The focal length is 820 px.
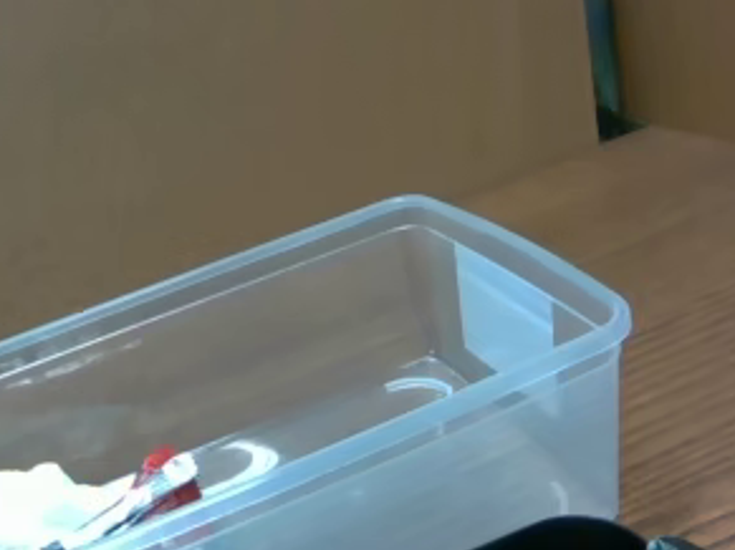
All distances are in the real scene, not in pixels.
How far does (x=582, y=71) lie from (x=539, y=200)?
0.432 ft

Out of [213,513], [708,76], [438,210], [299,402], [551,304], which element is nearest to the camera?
[213,513]

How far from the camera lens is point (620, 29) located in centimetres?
72.7

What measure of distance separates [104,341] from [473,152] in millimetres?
390

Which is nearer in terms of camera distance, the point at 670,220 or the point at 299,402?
the point at 299,402

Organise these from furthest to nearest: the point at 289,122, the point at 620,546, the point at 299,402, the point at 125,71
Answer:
the point at 289,122 → the point at 125,71 → the point at 299,402 → the point at 620,546

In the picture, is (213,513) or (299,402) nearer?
(213,513)

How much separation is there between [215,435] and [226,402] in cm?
2.1

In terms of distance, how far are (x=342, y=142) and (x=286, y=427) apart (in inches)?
10.67

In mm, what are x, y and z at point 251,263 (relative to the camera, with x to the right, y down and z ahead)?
(-62, -6, 428)

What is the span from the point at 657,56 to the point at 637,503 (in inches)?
17.94

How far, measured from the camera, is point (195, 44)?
57.5 centimetres

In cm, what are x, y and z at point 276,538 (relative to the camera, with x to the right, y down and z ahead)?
(-3.1, 9.0, 27.6)

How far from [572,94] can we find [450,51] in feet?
0.404

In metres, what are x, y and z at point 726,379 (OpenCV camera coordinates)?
(0.169, 0.050, 0.423)

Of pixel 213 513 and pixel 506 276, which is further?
pixel 506 276

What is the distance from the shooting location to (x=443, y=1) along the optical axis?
64.6 centimetres

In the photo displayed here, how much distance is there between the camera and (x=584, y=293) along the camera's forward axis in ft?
1.076

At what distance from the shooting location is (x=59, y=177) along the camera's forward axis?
1.849 ft

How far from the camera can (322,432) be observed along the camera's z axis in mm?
445

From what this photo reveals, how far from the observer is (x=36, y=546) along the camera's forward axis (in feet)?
1.171

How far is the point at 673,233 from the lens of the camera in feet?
1.870

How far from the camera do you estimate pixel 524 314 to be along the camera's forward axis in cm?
37.9
